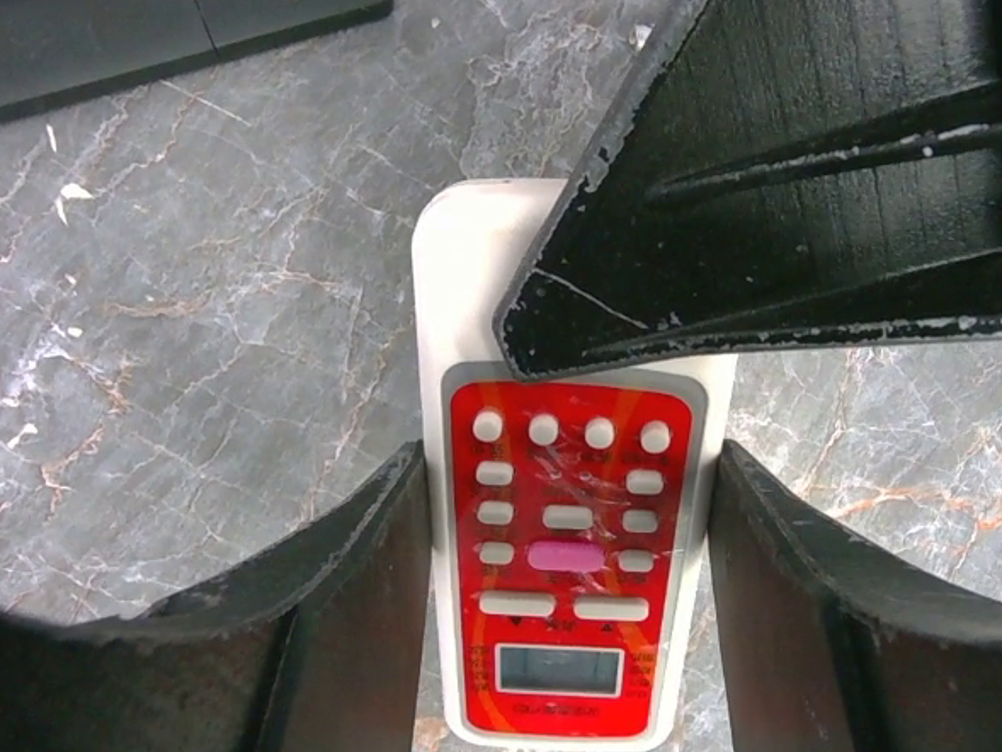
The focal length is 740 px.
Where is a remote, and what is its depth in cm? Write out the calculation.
Location: (570, 460)
Edge pixels: (428, 474), (715, 456)
Apparent span = √((715 − 428)² + (474 − 456)²) = 288 px
Actual span ≈ 5.1 cm
Distance from the camera = focal length × actual span ÷ apparent span = 740 × 5.1 ÷ 288 = 13.1 cm
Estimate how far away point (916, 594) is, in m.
0.08
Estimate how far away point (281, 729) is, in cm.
6.5
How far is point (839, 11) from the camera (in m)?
0.08
